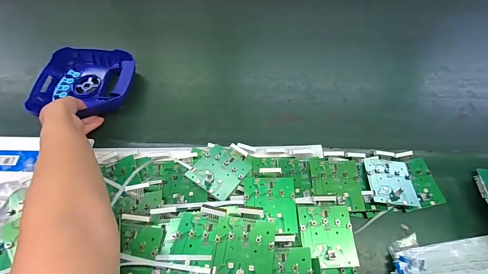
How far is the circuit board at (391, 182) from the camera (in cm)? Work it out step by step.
Endpoints: (364, 159), (420, 206)
Actual size ≈ 11.8 cm
Apparent size = √((420 − 364)² + (206 − 159)²) = 73 px
Focal length ≈ 260 px
Distance = focal length × actual size / apparent size = 260 × 11.8 / 73 = 42.0 cm
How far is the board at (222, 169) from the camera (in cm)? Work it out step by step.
Endpoints: (239, 152), (207, 193)
Actual size ≈ 8.4 cm
Apparent size = √((239 − 207)² + (193 − 152)²) = 52 px
Distance = focal length × actual size / apparent size = 260 × 8.4 / 52 = 42.0 cm
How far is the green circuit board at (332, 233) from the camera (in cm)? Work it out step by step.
Endpoints: (329, 205), (329, 268)
Actual size ≈ 8.8 cm
Apparent size = 268 − 205 = 63 px
Distance = focal length × actual size / apparent size = 260 × 8.8 / 63 = 36.3 cm
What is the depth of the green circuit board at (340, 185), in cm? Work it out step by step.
Endpoints: (311, 185), (361, 185)
Actual size ≈ 7.8 cm
Apparent size = 361 − 311 = 50 px
Distance = focal length × actual size / apparent size = 260 × 7.8 / 50 = 40.6 cm
